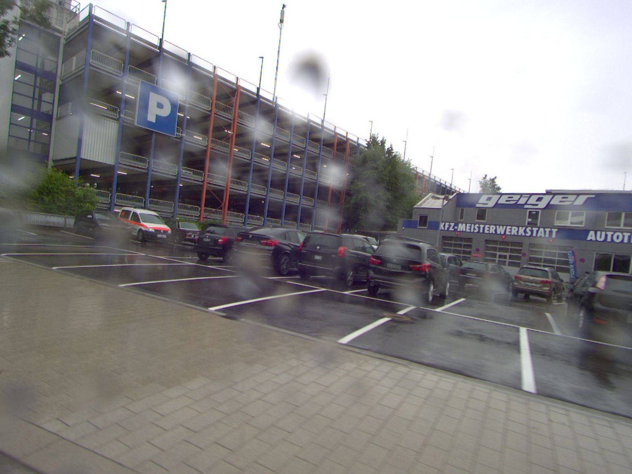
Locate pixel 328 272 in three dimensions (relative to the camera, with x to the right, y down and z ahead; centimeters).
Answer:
(38, 105, 1196)

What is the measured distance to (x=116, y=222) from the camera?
1996 centimetres

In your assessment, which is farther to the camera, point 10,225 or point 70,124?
point 70,124

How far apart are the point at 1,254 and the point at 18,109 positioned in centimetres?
2353

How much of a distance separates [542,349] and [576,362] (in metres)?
0.72

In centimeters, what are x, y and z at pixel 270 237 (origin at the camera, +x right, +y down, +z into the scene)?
(-150, 1, 1269)

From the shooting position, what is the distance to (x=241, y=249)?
513 inches

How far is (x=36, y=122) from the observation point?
30.1m

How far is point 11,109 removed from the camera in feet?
88.6

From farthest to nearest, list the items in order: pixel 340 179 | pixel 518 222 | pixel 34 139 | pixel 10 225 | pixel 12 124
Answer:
pixel 340 179, pixel 518 222, pixel 34 139, pixel 12 124, pixel 10 225

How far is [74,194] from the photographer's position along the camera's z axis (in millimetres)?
23180

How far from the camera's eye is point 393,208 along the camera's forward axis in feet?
166

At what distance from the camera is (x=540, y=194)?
4138 centimetres

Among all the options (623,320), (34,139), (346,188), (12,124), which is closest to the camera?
(623,320)

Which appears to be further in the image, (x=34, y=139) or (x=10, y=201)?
(x=34, y=139)

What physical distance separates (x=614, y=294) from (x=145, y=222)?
69.7 ft

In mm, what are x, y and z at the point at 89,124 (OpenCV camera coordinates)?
(-15829, -7589, 26733)

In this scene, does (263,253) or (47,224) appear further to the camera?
(47,224)

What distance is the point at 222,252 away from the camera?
14.6 metres

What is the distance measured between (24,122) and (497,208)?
151 feet

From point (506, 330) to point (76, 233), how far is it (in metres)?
22.0

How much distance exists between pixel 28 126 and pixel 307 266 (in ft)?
106

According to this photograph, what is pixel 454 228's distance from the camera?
43064 millimetres
